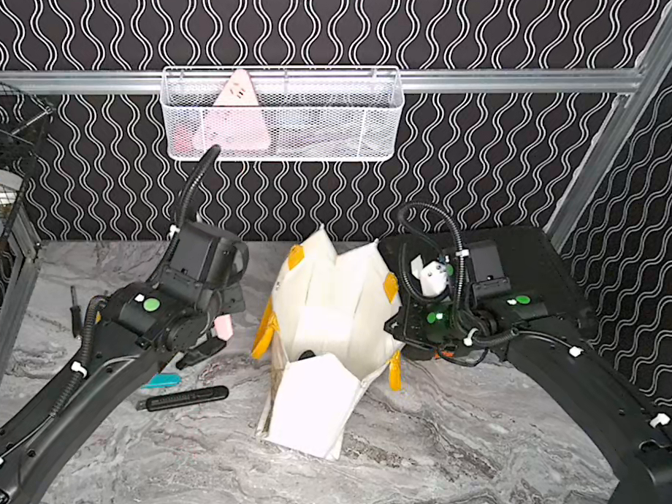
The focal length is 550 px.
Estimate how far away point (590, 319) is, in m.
1.012
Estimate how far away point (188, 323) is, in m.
0.546
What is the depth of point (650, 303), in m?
0.936
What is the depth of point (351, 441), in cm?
93.9
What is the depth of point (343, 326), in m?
1.099
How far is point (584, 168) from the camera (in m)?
1.096
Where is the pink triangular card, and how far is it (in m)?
(229, 123), 0.881 m
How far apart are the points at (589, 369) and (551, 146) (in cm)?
70.7
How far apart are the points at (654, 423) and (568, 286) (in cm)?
65.6
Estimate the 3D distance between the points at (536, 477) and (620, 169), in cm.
60.2
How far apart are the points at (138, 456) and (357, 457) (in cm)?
37.2
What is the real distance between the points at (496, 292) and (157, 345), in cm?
42.1
